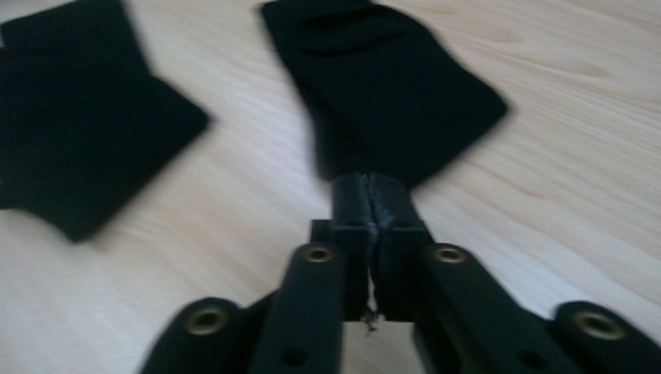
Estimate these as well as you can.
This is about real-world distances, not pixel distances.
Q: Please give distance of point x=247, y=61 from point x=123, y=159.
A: 85 mm
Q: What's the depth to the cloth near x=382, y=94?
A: 173 mm
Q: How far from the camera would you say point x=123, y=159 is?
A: 159 mm
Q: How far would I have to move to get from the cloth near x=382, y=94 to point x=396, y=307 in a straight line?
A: 120 mm
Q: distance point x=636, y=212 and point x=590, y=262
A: 36 mm
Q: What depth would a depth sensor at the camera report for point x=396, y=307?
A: 80 mm
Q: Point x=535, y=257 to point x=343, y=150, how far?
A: 93 mm
